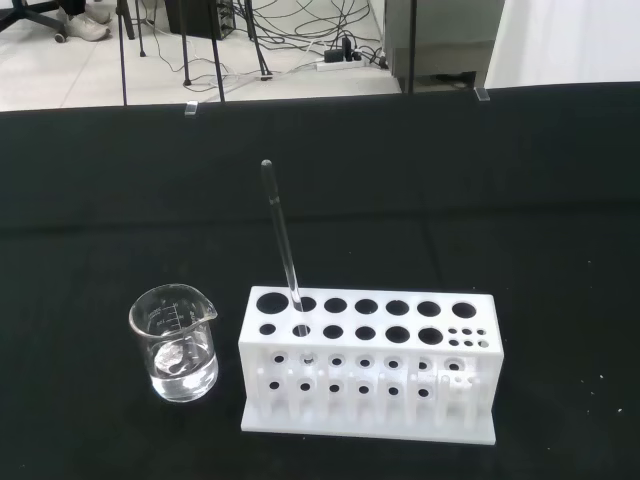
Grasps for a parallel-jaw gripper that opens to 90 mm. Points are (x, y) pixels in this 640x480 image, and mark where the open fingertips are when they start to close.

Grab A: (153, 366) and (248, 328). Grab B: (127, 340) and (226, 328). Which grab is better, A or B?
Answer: B

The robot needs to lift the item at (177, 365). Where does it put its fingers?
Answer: [[127, 345], [224, 316]]

